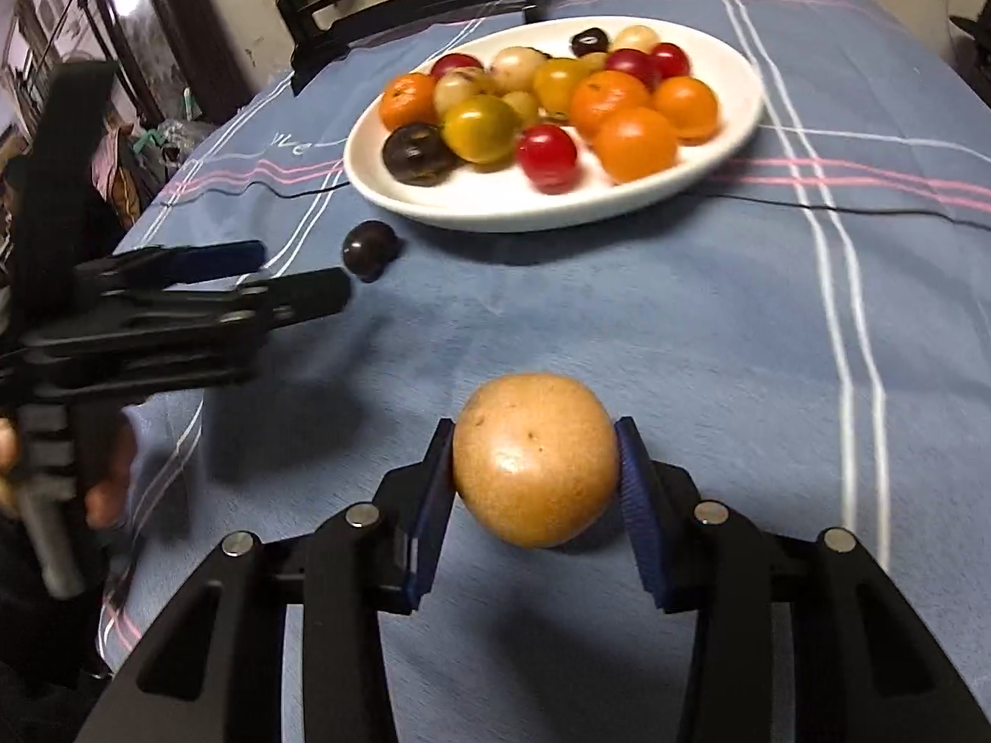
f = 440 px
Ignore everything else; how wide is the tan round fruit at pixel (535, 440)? The width of the tan round fruit at pixel (535, 440) is 4.0 centimetres.
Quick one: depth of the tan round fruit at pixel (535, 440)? The distance from the camera to the tan round fruit at pixel (535, 440) comes out to 9.8 centimetres.
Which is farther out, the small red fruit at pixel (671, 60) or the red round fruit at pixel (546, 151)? Out of the small red fruit at pixel (671, 60) and the red round fruit at pixel (546, 151), the one further from the camera is the small red fruit.
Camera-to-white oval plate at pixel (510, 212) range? The estimated depth of the white oval plate at pixel (510, 212) from the camera is 17.0 centimetres.
